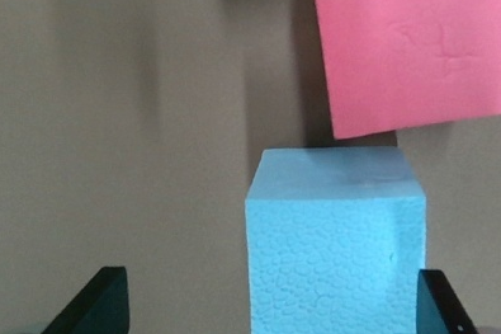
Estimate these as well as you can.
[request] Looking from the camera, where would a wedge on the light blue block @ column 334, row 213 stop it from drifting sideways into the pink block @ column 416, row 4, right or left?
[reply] Right.
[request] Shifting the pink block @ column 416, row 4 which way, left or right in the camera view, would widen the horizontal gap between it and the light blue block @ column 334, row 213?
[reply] Right.
